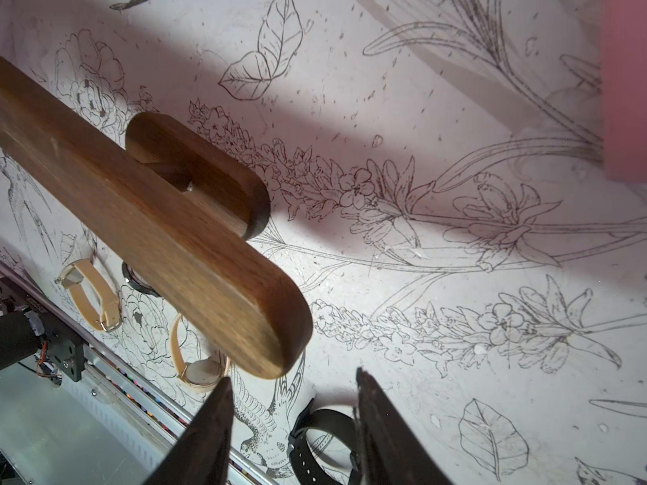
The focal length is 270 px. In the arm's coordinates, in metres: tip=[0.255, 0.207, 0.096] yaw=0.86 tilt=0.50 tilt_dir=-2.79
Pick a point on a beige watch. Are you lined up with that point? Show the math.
Beige watch: pixel (106, 320)
Going straight down, the gripper lands at: (358, 292)
Gap right in the image ≈ -0.262 m
Gap up in the image ≈ -0.077 m
Image right, in the arm's axes = (cos(yaw), sin(yaw)) = (cos(0.86), sin(0.86)) = (0.652, 0.758)
Image up, in the arm's axes = (-sin(yaw), cos(yaw)) = (-0.758, 0.652)
Move = gap right * image right + gap up * image up = -0.262 * (0.652, 0.758) + (-0.077) * (-0.758, 0.652) = (-0.112, -0.249) m
Target = tip + move = (0.255, 0.207) + (-0.112, -0.249) = (0.143, -0.042) m
Length of the move = sqrt((-0.112)^2 + (-0.249)^2) = 0.273 m
Lined up (within 0.02 m)? 0.273 >= 0.02, so no
